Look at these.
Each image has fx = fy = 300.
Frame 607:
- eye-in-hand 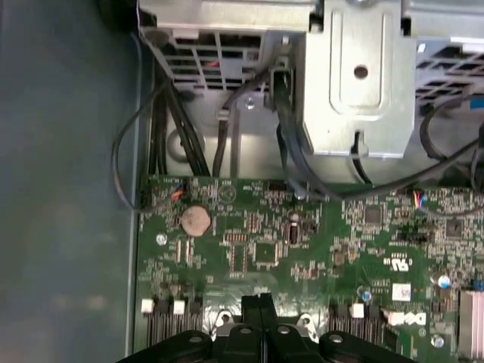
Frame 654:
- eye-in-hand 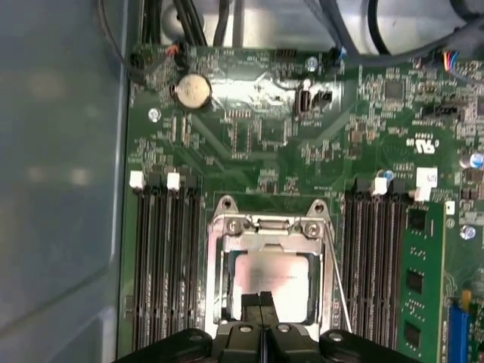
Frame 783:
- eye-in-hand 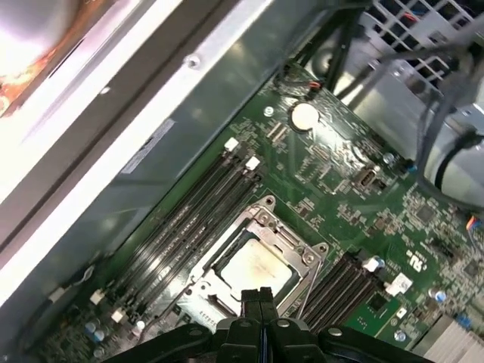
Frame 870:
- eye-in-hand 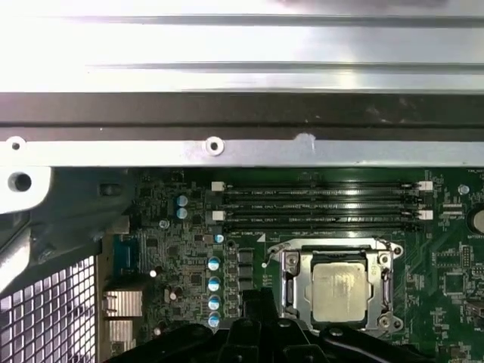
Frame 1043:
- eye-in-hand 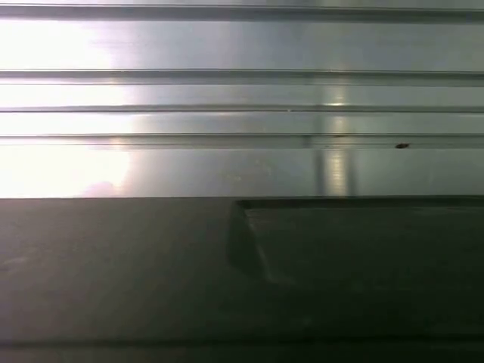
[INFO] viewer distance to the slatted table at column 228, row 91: 7.7 in
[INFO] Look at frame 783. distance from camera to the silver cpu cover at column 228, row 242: 9.0 in
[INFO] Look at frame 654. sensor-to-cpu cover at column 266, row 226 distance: 6.9 in
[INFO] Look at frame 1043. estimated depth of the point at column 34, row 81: 7.5 in
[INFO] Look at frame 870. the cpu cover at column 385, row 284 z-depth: 8.7 in
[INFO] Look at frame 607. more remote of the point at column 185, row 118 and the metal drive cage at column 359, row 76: the point at column 185, row 118
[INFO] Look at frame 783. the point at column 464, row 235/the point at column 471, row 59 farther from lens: the point at column 464, row 235
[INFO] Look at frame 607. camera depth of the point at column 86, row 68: 5.3 in
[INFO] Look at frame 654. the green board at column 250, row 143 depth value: 7.2 in
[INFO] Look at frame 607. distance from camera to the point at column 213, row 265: 8.2 in
